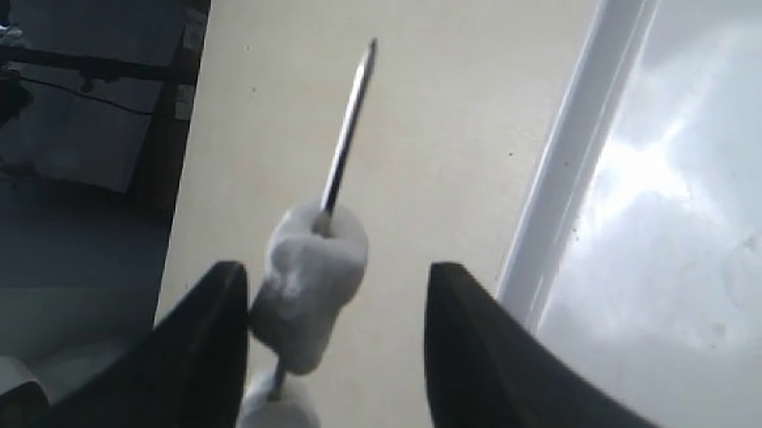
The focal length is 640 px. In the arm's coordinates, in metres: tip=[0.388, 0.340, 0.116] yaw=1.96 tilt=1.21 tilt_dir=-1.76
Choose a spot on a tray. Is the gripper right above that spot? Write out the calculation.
Tray: pixel (633, 275)
Going straight down, the gripper lands at: (338, 307)
Error right in the image ≈ -0.045 m (as if seen from straight overhead; perspective puts the point's pixel right of the landing spot)
Error up in the image ≈ 0.004 m
Image right, in the arm's axes = (cos(yaw), sin(yaw)) = (cos(1.96), sin(1.96)) = (-0.379, 0.925)
Image up, in the arm's axes = (-sin(yaw), cos(yaw)) = (-0.925, -0.379)
Move = error right * image right + error up * image up = -0.045 * (-0.379, 0.925) + 0.004 * (-0.925, -0.379) = (0.013, -0.043) m
Goal = tip + move = (0.388, 0.340) + (0.013, -0.043) = (0.401, 0.297) m
Length of the move = sqrt(0.013^2 + (-0.043)^2) = 0.045 m
Lined up (within 0.02 m)? 0.045 >= 0.02, so no
